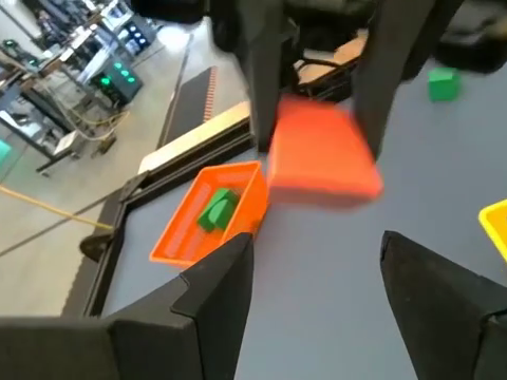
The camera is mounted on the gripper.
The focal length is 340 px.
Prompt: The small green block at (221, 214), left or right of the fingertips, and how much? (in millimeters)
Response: Left: 97 mm

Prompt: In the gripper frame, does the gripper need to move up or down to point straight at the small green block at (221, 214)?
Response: Down

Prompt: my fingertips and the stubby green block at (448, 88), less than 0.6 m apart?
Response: Yes

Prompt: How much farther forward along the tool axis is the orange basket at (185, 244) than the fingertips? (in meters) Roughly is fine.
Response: 0.31 m

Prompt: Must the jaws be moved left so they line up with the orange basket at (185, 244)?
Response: Yes

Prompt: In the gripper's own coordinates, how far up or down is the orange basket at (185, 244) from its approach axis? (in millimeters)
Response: Down: 165 mm

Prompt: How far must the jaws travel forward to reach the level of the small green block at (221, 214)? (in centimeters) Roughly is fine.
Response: 32 cm

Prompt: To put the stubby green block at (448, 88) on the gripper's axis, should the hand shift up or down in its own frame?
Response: Up

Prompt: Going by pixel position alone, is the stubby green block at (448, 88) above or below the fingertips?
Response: Above

